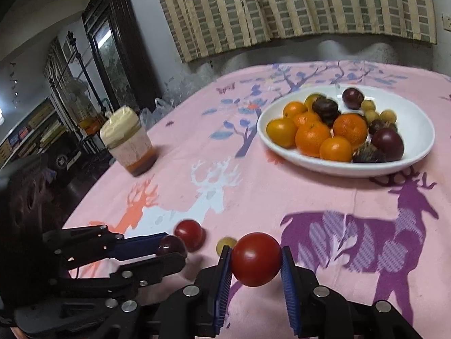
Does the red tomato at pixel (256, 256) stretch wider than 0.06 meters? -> no
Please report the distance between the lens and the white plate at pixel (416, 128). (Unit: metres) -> 0.216 meters
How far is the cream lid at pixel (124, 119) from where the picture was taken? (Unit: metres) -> 0.286 meters
